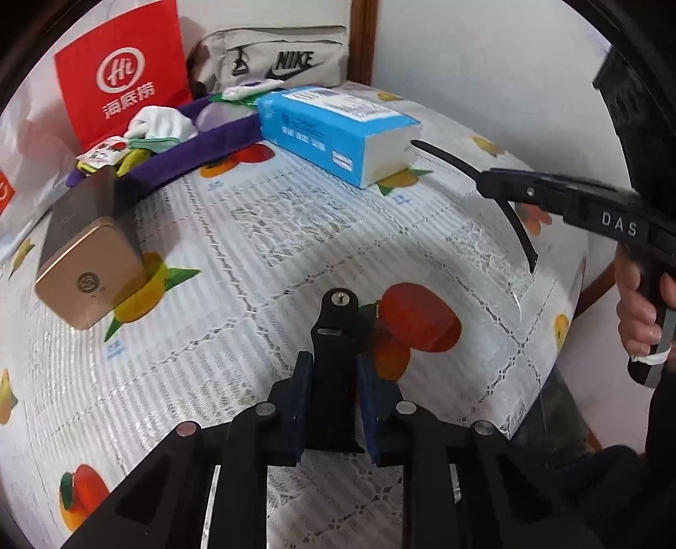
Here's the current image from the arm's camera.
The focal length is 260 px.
**Question:** Depth estimate for the surface at (x=307, y=179), please. I need it in centimetres. Leave out the unit.
**Answer:** 22.2

**Question:** What distance separates the surface at (x=361, y=165) from the surface at (x=165, y=172) in centimetres? Leave out the unit.
**Answer:** 19.7

**Question:** Depth estimate for the surface at (x=285, y=282), please. I need it in centimetres. Leave out the unit.
**Answer:** 15.9

**Question:** Depth estimate for the surface at (x=388, y=351), please. I need it in centimetres. Leave out the unit.
**Answer:** 13.8

**Question:** Which is nearer to the camera, would you say: the surface at (x=351, y=387) or the surface at (x=361, y=165)?
**Answer:** surface at (x=351, y=387)

**Question:** depth check: the surface at (x=389, y=504) beyond the surface at (x=165, y=172)? True or false?
**Answer:** false

